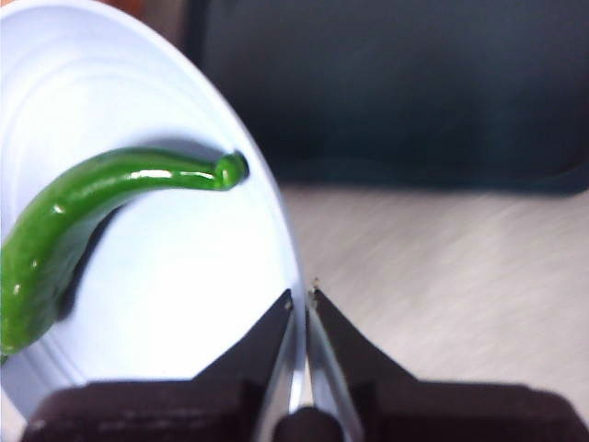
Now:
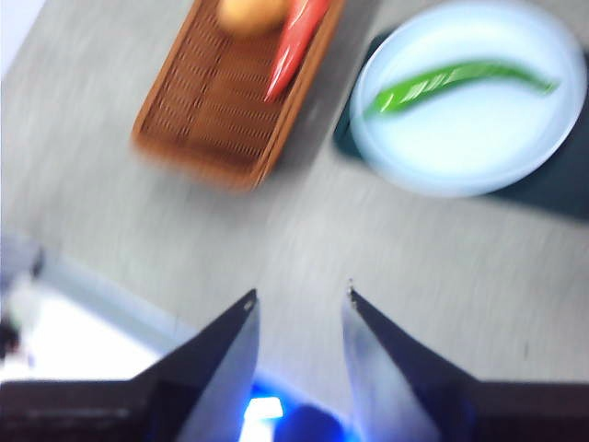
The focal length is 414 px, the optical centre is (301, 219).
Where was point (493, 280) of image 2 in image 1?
[445, 318]
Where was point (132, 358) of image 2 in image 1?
out of view
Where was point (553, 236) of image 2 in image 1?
[519, 226]
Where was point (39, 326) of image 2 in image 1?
out of view
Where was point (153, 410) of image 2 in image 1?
on the gripper
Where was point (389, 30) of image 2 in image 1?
out of view
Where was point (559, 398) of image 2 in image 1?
on the gripper
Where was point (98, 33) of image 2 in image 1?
out of view
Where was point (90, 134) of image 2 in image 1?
out of view
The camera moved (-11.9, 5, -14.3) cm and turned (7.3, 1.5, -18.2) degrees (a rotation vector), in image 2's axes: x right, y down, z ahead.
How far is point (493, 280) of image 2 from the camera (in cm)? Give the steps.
In image 1: (445, 318)
Lens distortion: small
With the camera's turn undone = (445, 318) rotated by (-7.3, -1.5, 18.2) degrees = (392, 415)
Disparity in y = 415 - 280 = 135 px
Pixels from centre = 415 - 219 = 196 px
Depth = (focal length · move down - pixels from centre · move ahead) / disparity = (414 · 5 - 196 · (-14.3)) / 135 = (2070 - (-2802.8)) / 135 = 4872.8 / 135 = 36.1 cm
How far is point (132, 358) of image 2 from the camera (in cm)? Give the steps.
In image 1: out of view, so can't triangulate
Depth ≈ 47.2 cm
